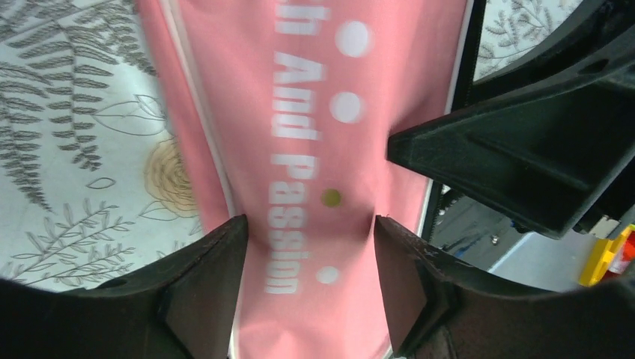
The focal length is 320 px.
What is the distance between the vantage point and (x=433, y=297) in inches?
2.95

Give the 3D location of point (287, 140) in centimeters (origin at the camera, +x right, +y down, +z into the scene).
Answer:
(-1.4, -1.8, 13.6)

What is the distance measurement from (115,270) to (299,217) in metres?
0.087

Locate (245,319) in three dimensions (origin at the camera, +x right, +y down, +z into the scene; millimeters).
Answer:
(-37, 70, 164)

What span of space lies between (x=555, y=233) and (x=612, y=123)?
0.046 metres

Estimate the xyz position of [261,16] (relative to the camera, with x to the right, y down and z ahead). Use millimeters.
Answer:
(-22, -64, 122)

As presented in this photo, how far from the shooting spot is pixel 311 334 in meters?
0.176

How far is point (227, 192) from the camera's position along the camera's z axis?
146mm

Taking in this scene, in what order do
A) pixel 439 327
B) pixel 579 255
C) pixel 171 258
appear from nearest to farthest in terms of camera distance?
pixel 439 327, pixel 171 258, pixel 579 255

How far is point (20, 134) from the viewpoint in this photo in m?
0.113

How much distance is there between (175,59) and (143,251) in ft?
0.288

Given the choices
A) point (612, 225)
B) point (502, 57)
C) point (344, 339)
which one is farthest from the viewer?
point (502, 57)

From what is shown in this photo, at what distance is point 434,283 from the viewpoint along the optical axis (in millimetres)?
76

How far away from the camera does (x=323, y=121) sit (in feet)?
0.448

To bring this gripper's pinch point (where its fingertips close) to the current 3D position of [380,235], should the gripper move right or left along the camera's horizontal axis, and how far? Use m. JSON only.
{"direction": "right", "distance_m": 0.028}

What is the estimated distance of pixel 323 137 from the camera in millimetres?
139

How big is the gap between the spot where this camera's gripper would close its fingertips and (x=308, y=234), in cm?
0.7

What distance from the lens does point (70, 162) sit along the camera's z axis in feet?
0.405

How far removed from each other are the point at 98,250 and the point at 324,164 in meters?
0.105

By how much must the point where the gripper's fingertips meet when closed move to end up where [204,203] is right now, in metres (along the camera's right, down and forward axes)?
(-0.052, -0.009, 0.003)

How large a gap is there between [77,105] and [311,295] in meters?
0.131

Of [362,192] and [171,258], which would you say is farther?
[362,192]

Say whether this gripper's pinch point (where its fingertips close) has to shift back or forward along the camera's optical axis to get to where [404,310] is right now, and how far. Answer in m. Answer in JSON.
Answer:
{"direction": "back", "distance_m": 0.050}

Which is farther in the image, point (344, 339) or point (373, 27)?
point (344, 339)

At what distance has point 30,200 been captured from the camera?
12.1 centimetres

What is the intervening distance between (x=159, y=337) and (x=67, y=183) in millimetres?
96

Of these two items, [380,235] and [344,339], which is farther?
[344,339]
